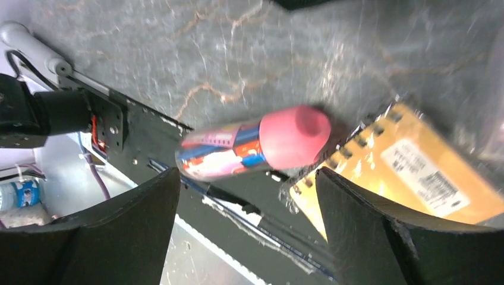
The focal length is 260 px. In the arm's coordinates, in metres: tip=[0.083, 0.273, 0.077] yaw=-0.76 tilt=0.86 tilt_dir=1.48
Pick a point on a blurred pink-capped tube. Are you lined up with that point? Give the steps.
Blurred pink-capped tube: pixel (255, 144)
Where the gripper would land if lowered vertically: (276, 158)
Error right in the image: about -0.015 m
Error up in the image: about 0.007 m
Image right, in the arm's axes = (cos(yaw), sin(yaw)) = (cos(-0.76), sin(-0.76)) = (0.725, -0.689)
Image up, in the arm's axes = (-sin(yaw), cos(yaw)) = (0.689, 0.725)
Move = error right * image right + error up * image up = -0.015 * (0.725, -0.689) + 0.007 * (0.689, 0.725) = (-0.006, 0.015) m
Goal = tip + move = (0.083, 0.273) + (-0.006, 0.015) = (0.077, 0.288) m
Length of the move = sqrt((-0.006)^2 + 0.015^2) = 0.016 m
Lined up (within 0.02 m)? 0.016 < 0.02, so yes
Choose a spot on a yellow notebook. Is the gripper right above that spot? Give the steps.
Yellow notebook: pixel (404, 172)
Where the gripper would land if lowered vertically: (276, 158)
Error right in the image: about 0.074 m
Error up in the image: about -0.004 m
Image right, in the arm's axes = (cos(yaw), sin(yaw)) = (cos(-0.76), sin(-0.76)) = (0.725, -0.689)
Image up, in the arm's axes = (-sin(yaw), cos(yaw)) = (0.689, 0.725)
Move = error right * image right + error up * image up = 0.074 * (0.725, -0.689) + (-0.004) * (0.689, 0.725) = (0.051, -0.054) m
Goal = tip + move = (0.083, 0.273) + (0.051, -0.054) = (0.134, 0.219) m
Length of the move = sqrt(0.051^2 + (-0.054)^2) = 0.074 m
Lined up (within 0.02 m)? 0.074 >= 0.02, so no
